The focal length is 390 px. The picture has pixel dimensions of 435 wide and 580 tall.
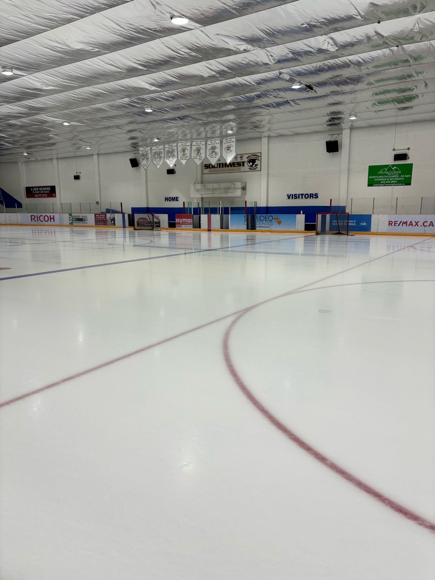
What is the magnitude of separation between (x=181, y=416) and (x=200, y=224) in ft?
68.8

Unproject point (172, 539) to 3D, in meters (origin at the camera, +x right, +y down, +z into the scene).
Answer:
(-0.12, 0.69, 1.07)

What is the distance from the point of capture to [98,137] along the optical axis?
70.4ft

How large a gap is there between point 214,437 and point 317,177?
66.6 ft

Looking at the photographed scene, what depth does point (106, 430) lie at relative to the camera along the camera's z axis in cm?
163

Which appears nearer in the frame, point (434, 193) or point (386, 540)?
point (386, 540)

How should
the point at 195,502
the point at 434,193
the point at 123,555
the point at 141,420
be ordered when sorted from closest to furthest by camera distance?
the point at 123,555 < the point at 195,502 < the point at 141,420 < the point at 434,193

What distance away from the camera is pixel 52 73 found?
11.5m

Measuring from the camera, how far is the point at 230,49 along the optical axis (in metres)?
9.52

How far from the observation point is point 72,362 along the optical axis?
237cm

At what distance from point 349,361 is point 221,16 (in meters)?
8.10

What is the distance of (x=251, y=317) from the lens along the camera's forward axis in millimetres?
3430

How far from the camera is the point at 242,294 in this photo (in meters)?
4.36

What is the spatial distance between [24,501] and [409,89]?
15357mm

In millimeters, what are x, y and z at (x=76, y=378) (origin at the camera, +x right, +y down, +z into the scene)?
(-773, 486, 2133)

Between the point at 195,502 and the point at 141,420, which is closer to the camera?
the point at 195,502

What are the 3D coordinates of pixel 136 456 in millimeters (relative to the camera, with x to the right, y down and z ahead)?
(-302, 621, 1448)

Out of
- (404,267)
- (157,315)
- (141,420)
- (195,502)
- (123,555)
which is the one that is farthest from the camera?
(404,267)

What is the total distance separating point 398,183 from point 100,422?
19.5m

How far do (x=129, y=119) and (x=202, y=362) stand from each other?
1704 centimetres

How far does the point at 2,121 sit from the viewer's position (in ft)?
57.7

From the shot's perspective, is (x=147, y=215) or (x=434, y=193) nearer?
(x=434, y=193)

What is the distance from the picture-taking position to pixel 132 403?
1.86m
